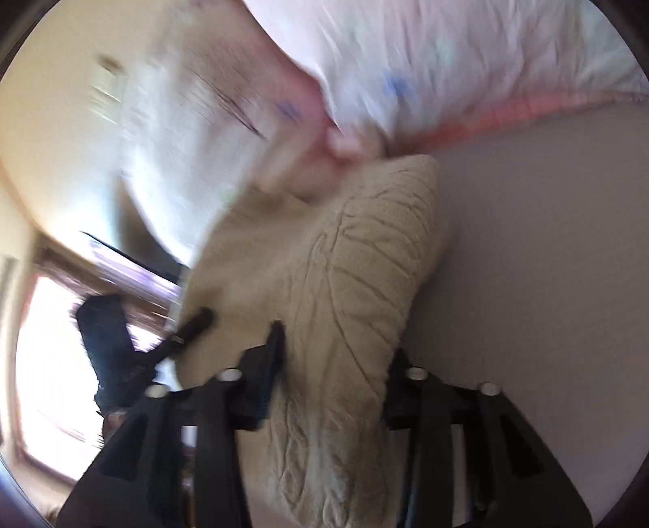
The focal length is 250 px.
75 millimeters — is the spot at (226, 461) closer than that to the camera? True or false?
true
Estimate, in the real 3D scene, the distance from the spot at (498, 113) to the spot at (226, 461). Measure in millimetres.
The distance of the spot at (498, 113) from the spot at (226, 461) is about 238 millimeters.
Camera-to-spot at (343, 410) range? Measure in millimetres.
The spot at (343, 410) lies at roughly 81 millimeters from the camera.
